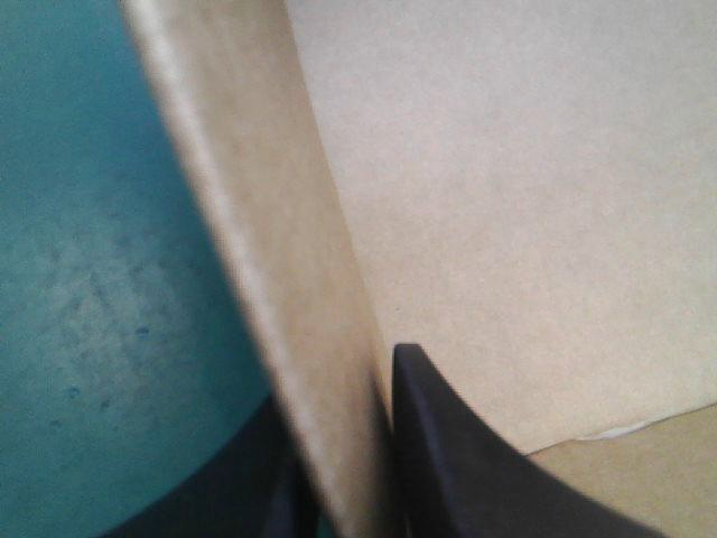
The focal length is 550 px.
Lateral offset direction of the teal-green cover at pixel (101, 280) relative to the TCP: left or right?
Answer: left
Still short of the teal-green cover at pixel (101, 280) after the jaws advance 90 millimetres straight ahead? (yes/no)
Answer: no
